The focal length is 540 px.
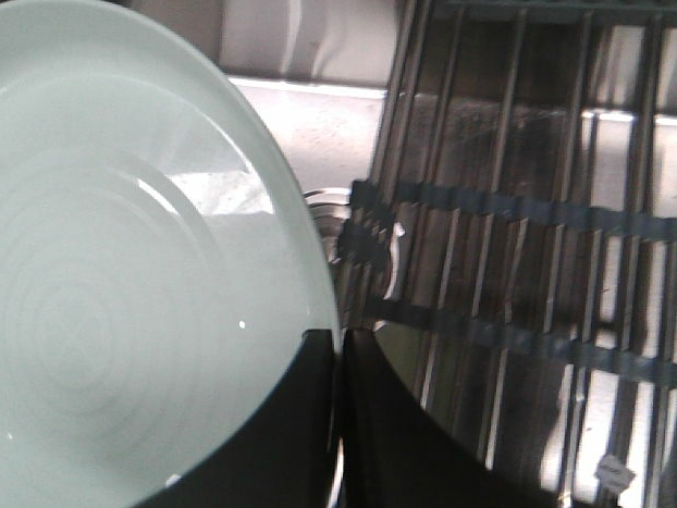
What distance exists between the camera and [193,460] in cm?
14.2

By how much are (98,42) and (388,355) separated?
0.216 metres

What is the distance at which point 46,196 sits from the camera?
6.24 inches

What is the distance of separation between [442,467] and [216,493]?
0.091ft

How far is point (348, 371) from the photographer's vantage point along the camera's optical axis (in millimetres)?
99

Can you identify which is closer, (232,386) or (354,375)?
(354,375)

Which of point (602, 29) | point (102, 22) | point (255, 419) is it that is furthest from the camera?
point (602, 29)

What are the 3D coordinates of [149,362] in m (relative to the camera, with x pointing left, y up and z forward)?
(0.050, -0.029, 0.147)

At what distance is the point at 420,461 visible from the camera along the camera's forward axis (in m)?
0.070

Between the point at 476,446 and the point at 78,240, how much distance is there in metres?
0.224

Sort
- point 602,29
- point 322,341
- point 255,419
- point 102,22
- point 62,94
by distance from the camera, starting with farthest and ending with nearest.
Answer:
point 602,29
point 62,94
point 102,22
point 322,341
point 255,419

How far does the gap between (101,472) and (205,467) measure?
0.321 feet

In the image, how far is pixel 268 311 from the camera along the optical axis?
138 mm

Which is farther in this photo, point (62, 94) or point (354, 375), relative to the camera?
point (62, 94)

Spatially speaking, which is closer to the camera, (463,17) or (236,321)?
(236,321)

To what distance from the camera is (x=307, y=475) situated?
66mm

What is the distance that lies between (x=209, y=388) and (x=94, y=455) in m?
0.039

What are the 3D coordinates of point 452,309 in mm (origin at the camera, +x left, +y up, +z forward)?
(-60, -29, 286)

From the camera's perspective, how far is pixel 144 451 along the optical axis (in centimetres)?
14.6

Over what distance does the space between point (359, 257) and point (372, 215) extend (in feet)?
0.064

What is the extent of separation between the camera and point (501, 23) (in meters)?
0.318

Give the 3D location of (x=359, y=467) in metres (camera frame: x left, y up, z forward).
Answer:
(-0.003, -0.029, 0.076)

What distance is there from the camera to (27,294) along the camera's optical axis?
15.9cm
